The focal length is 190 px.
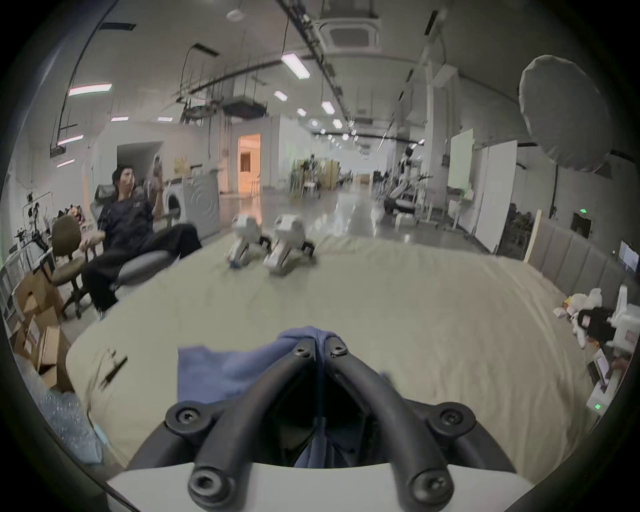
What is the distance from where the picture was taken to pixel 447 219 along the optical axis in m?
3.940

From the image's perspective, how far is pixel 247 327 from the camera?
0.405m

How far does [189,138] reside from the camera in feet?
15.438

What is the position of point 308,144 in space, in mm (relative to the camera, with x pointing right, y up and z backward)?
(-472, 4343, -6522)

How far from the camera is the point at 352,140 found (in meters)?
6.138

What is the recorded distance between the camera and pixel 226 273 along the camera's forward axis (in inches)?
24.35

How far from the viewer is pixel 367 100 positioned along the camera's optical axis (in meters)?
5.303

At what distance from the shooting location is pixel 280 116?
17.426 ft

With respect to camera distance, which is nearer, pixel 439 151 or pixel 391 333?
pixel 391 333

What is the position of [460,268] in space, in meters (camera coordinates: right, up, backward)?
(0.645, -0.057, -0.716)

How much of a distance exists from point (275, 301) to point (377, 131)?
7.570 metres

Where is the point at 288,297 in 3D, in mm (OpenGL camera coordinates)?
(-90, -116, -526)

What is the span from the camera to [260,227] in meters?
0.758

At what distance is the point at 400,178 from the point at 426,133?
9.058ft

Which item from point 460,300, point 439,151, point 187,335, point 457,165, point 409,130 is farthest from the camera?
point 409,130

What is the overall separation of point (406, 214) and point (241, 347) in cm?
369.1

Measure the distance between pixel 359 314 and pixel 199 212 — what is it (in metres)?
2.290

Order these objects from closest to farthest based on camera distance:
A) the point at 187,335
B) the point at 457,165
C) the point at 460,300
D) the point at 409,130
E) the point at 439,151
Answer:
1. the point at 187,335
2. the point at 460,300
3. the point at 457,165
4. the point at 439,151
5. the point at 409,130

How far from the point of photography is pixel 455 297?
525 mm

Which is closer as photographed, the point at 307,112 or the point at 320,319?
the point at 320,319

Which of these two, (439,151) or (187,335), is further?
(439,151)

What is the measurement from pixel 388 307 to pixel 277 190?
659.2cm

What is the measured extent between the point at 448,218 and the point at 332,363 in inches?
206.66
